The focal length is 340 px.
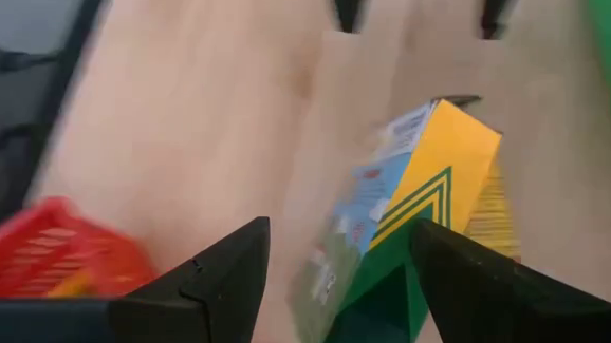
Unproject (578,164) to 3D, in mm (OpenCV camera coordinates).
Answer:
(135, -4, 163)

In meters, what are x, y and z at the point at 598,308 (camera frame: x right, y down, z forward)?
(0.048, 0.023, 0.054)

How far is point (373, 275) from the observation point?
0.324ft

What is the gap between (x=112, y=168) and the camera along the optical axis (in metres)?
0.197

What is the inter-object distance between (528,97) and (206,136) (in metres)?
0.173

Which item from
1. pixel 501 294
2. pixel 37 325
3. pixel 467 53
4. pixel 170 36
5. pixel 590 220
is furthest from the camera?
pixel 170 36

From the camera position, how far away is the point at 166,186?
7.51 inches

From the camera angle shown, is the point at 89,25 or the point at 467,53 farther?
the point at 89,25

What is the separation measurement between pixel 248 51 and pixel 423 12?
0.101 m

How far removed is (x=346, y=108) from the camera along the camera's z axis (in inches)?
7.27

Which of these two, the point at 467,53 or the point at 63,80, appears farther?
the point at 63,80

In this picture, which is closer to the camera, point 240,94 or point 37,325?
point 37,325

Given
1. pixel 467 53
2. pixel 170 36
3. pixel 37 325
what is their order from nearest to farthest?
pixel 37 325, pixel 467 53, pixel 170 36

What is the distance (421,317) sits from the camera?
0.101m

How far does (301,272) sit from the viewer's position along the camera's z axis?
0.172m

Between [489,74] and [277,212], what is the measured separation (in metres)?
0.134

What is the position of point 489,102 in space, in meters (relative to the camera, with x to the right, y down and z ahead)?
(0.096, -0.036, 0.175)

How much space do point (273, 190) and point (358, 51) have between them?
91mm

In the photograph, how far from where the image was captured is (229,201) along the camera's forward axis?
0.604 ft

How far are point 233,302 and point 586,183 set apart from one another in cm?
17.8

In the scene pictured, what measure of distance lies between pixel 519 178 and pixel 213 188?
15.8cm

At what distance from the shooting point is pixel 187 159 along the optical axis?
19.2 centimetres

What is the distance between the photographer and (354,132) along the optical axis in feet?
0.596
